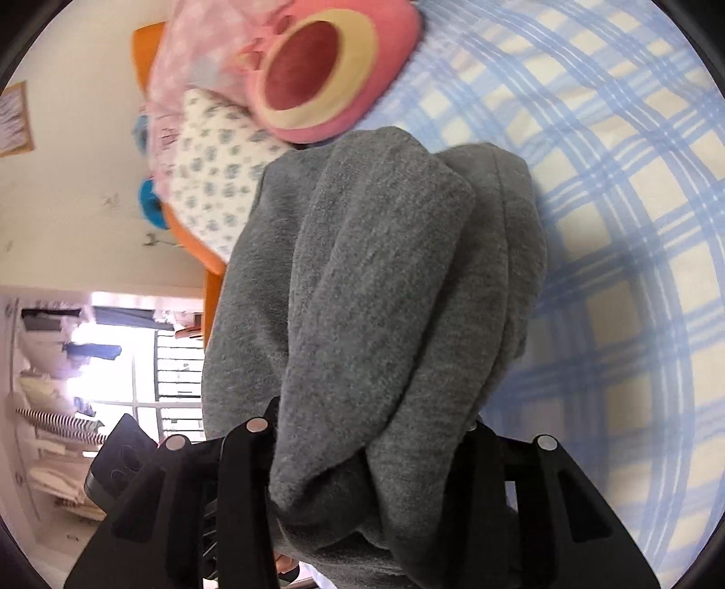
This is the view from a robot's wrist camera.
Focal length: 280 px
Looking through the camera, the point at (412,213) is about 61 millimeters away.
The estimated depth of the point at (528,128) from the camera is 139 millimeters.
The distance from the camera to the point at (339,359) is 63 millimeters.
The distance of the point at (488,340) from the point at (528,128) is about 168 millimeters.
